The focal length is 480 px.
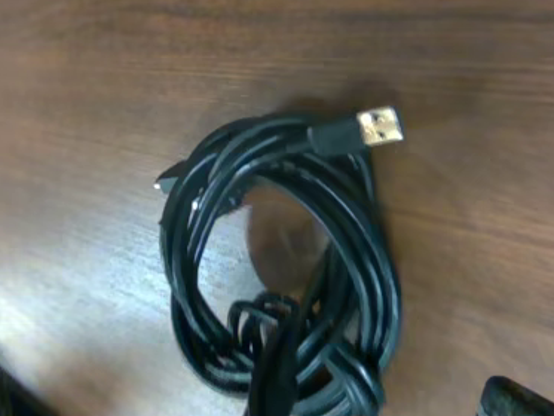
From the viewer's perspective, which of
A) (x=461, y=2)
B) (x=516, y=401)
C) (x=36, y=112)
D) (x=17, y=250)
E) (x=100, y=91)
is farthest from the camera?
(x=17, y=250)

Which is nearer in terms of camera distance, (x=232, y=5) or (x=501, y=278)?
(x=501, y=278)

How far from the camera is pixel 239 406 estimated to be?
261 millimetres

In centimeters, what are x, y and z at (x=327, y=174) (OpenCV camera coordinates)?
(1.9, -1.2, 18.3)

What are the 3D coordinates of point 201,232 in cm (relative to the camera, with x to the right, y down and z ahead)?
(-3.3, 1.1, 20.8)

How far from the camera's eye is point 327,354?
18.1 centimetres

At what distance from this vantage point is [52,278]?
36.3 cm

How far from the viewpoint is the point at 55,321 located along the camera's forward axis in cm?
37.4

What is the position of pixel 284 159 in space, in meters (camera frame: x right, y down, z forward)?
(0.003, -0.019, 0.188)

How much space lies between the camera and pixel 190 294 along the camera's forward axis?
0.690ft

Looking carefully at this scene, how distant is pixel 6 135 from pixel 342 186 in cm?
31.0

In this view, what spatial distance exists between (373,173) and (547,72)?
0.065 m

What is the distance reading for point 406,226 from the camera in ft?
0.617

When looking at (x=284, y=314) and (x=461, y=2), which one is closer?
(x=461, y=2)

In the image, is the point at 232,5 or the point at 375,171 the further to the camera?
the point at 232,5

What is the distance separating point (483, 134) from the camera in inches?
6.59

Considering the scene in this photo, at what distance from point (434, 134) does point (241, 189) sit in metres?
0.083

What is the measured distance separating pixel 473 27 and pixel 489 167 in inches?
1.82

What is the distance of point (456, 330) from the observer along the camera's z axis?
0.183 meters

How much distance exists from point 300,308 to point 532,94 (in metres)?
0.107

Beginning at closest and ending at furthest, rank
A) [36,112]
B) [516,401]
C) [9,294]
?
[516,401], [36,112], [9,294]

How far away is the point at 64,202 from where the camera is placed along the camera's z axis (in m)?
0.334

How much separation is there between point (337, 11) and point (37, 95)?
239 millimetres
